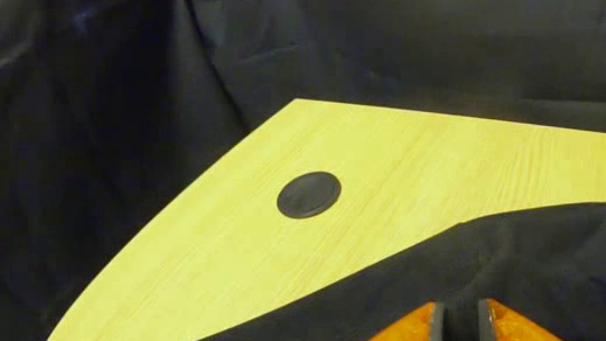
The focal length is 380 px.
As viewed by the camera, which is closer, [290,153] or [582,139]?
[582,139]

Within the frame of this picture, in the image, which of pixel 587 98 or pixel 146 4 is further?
pixel 146 4

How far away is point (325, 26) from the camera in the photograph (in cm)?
46.2

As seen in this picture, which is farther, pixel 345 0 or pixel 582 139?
pixel 345 0

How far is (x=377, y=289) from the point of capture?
183 mm

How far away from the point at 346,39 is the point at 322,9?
0.053 m

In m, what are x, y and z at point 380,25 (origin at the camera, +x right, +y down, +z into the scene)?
(0.080, -0.193, 0.416)

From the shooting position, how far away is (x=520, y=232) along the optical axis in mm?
175

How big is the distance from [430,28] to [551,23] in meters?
0.133

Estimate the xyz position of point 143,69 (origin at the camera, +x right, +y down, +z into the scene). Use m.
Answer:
(-0.294, -0.186, 0.609)

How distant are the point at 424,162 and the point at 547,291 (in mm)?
134

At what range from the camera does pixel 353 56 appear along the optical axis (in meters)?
0.466

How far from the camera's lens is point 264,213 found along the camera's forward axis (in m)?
0.262

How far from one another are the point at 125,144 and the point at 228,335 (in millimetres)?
556

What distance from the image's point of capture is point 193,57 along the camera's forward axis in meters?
0.621

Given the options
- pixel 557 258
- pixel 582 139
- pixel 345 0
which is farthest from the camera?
pixel 345 0

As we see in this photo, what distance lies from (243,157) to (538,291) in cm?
25.9

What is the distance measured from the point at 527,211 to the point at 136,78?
0.636 metres

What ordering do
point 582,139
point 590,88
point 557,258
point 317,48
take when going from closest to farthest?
point 557,258
point 582,139
point 590,88
point 317,48

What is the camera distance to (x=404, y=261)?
0.189 meters

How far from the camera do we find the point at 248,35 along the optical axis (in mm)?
547

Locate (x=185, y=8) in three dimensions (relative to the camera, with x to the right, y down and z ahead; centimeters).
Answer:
(-22.2, -29.1, 57.5)

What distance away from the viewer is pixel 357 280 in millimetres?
190
